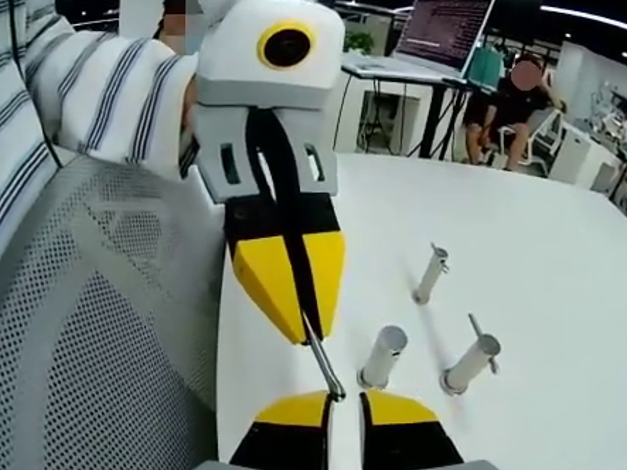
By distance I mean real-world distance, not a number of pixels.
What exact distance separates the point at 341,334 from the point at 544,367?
0.718 ft

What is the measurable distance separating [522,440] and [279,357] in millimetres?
227

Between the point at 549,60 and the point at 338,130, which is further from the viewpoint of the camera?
the point at 549,60

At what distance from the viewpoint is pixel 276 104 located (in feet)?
0.509

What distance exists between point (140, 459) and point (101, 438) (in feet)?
0.110

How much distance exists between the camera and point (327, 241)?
0.443 ft

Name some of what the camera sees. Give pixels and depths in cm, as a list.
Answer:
- bare pin [382,356]: 17.8 cm

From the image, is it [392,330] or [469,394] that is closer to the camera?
[392,330]

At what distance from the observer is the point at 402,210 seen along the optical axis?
0.418 metres

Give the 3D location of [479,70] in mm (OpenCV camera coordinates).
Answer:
(966, -1019, 1409)

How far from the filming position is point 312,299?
4.95 inches

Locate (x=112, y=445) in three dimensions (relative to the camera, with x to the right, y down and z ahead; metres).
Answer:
(-0.133, 0.130, 0.124)

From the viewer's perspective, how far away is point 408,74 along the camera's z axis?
523 millimetres

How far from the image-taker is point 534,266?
1.128 ft

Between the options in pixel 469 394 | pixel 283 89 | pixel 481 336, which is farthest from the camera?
pixel 469 394

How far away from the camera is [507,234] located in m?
0.399

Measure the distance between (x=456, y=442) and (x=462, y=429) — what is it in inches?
0.49

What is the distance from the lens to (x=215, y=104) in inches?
5.62
